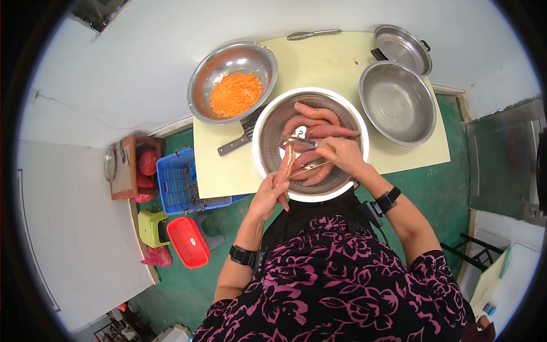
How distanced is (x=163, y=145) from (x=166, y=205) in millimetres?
660

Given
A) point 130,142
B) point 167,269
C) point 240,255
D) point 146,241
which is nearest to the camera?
point 240,255

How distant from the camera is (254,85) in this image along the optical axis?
1.817 feet

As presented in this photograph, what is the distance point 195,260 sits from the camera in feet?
3.405

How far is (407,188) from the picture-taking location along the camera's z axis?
1107 millimetres

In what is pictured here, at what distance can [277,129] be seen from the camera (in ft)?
1.693

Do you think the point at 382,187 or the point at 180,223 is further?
the point at 180,223

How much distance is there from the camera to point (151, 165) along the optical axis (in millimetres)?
1227

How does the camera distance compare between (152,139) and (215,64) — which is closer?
(215,64)

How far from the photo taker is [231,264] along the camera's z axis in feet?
1.062

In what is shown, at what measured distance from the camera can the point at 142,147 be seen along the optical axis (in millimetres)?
1125

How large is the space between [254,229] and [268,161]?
20.6 cm

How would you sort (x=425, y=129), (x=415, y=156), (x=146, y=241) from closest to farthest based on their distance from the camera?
(x=425, y=129) < (x=415, y=156) < (x=146, y=241)

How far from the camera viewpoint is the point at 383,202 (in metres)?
0.337

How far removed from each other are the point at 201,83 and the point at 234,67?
13.4cm

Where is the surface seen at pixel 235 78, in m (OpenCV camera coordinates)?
(-0.181, -0.340, 0.555)

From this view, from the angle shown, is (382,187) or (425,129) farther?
(425,129)

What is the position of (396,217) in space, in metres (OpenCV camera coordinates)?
(0.235, 0.094, 0.306)

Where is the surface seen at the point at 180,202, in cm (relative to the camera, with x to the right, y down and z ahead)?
(-79.9, 22.7, 116.3)

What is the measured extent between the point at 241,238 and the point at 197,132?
434 mm

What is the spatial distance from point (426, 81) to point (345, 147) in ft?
1.847

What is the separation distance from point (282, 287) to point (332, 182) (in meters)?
0.341

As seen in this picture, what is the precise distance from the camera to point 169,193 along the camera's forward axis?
3.574 feet
